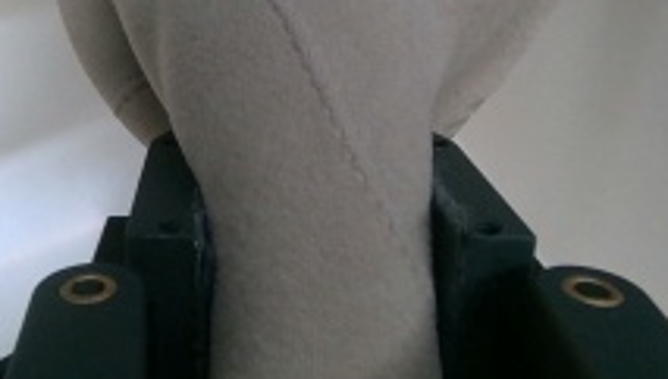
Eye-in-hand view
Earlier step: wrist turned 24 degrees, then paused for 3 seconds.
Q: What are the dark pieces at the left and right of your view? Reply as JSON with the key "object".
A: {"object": "gripper jaws"}
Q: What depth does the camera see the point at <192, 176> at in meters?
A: 0.089 m
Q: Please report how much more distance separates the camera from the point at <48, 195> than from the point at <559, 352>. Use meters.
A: 0.158 m
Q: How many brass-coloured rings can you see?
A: Two
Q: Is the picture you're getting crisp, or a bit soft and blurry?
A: A bit soft and blurry
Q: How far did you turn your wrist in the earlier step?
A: I turned my wrist 24 degrees.
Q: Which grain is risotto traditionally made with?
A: Short-grain rice, such as arborio
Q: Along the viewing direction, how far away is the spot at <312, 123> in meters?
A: 0.087 m
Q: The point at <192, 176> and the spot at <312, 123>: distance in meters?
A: 0.017 m
